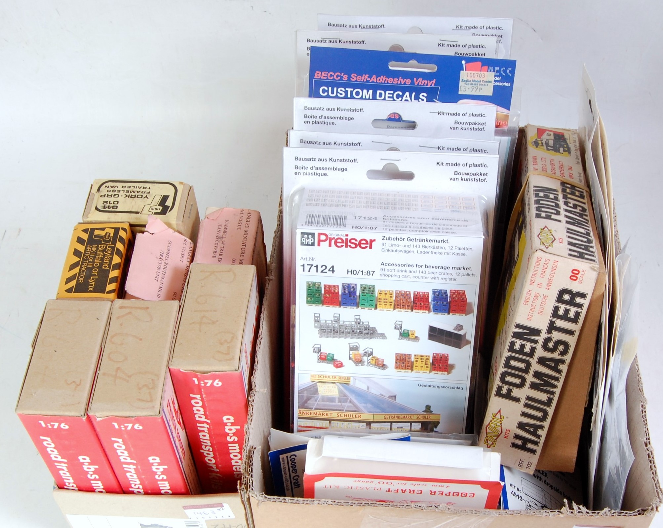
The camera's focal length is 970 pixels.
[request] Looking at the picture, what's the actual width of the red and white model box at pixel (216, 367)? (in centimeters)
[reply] 4.9 centimeters
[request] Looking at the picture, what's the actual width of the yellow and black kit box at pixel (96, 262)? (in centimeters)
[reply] 4.1 centimeters
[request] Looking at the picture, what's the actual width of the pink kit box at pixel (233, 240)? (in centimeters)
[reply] 5.3 centimeters
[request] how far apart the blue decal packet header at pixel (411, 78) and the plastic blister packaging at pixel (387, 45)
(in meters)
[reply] 0.040 meters
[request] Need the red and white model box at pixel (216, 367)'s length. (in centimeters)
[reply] 13.9 centimeters
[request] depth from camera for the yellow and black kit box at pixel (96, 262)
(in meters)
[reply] 0.625 meters
